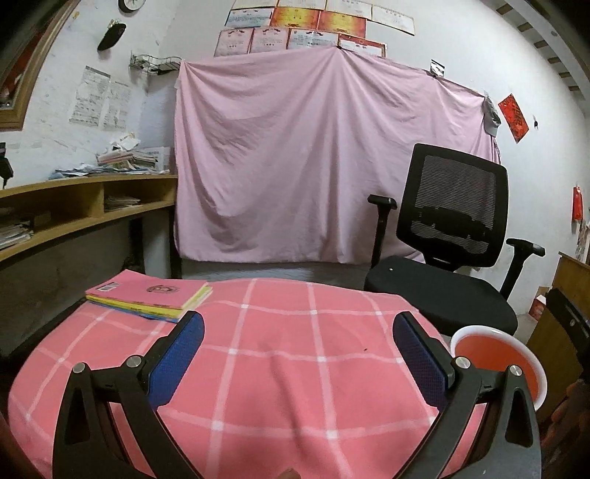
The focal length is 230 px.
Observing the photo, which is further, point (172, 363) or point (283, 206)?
point (283, 206)

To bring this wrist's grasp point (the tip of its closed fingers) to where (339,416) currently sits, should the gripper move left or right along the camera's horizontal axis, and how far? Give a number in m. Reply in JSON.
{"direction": "right", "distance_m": 0.041}

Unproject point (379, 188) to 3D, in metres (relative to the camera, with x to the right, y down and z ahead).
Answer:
(0.413, -0.295, 1.035)

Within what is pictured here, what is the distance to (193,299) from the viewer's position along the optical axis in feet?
1.06

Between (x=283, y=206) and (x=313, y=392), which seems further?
(x=283, y=206)

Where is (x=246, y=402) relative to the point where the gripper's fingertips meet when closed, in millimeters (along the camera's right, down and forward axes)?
(-47, 112, 45)

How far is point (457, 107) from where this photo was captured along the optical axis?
89.4 centimetres

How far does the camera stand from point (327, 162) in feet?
3.29

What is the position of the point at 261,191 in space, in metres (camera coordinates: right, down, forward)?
(-0.163, -0.272, 1.052)

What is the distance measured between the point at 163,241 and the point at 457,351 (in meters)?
1.38

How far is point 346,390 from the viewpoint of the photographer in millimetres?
198

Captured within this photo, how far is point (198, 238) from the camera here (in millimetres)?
1083

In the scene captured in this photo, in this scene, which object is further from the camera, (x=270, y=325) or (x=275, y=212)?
(x=275, y=212)

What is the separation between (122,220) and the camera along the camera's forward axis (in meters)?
0.66

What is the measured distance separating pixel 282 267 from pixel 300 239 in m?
0.19

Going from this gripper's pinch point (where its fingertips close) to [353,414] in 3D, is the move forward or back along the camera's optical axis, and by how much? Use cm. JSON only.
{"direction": "forward", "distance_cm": 3.8}

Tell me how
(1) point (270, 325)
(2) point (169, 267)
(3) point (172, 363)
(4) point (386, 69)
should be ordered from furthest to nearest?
(2) point (169, 267)
(4) point (386, 69)
(1) point (270, 325)
(3) point (172, 363)

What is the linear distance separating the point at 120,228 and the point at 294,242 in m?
1.01

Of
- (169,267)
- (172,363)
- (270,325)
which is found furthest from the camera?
(169,267)

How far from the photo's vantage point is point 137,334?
0.740 feet

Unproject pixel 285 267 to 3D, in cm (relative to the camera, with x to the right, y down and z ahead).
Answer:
(-5.6, 9.8, 118.5)

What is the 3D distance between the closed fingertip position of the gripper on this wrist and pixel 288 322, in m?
0.20

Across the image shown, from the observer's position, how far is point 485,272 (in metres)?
1.19

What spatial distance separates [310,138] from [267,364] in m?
1.01

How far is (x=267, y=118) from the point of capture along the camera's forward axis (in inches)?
37.73

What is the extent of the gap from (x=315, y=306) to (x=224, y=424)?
240 mm

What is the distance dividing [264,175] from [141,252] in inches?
34.72
